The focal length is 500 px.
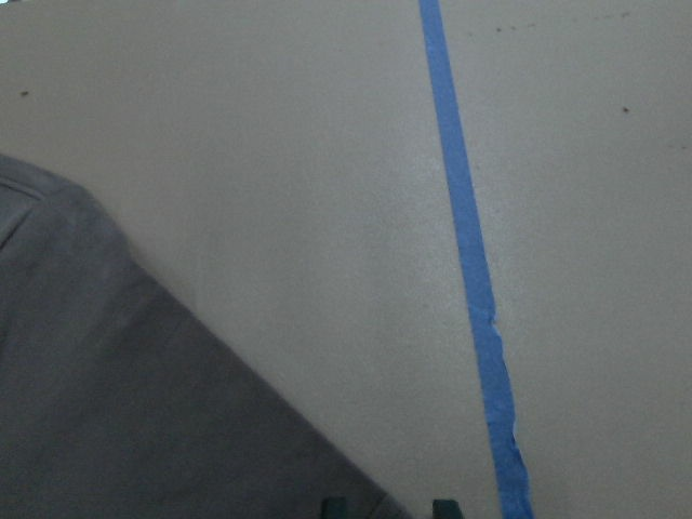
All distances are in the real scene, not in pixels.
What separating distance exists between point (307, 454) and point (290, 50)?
19.5 centimetres

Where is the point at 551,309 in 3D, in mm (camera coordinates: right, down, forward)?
(75, 19, 184)

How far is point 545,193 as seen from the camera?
205mm

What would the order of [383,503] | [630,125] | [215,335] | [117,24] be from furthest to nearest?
[117,24] → [630,125] → [215,335] → [383,503]

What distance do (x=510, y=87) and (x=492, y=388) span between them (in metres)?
0.140

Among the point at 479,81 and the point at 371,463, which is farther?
the point at 479,81

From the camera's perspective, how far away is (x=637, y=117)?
217 millimetres

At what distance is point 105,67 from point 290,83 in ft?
0.343

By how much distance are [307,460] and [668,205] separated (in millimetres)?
168

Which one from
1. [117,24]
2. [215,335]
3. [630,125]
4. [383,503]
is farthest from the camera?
[117,24]

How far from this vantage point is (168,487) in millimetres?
171

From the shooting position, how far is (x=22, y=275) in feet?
0.700

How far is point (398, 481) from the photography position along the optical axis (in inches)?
6.45

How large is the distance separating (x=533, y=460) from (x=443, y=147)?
130mm

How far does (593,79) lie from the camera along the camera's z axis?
0.228 m

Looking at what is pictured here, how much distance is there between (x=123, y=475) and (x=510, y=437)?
0.134 metres

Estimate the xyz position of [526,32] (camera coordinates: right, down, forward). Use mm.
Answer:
(88, -111, 245)

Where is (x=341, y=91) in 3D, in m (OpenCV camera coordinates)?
(-0.003, -0.081, 0.242)

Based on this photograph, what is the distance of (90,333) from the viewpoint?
200 millimetres

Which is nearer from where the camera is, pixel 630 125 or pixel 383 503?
pixel 383 503

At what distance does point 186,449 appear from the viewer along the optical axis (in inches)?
6.93

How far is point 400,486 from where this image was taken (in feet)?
0.536

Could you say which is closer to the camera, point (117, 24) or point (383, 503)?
point (383, 503)
